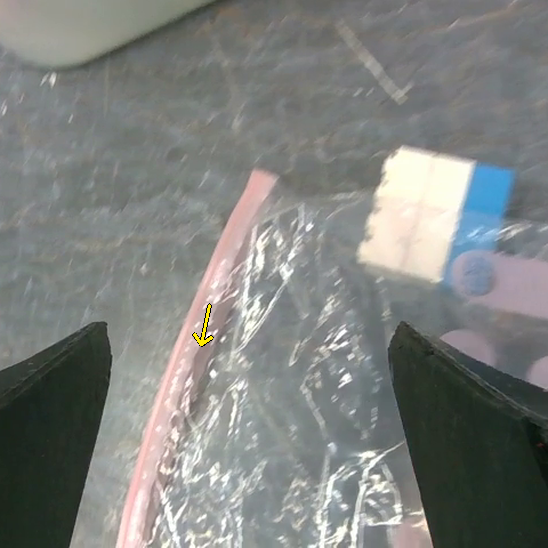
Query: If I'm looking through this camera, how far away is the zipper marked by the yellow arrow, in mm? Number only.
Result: 291
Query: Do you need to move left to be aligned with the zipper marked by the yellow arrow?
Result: yes
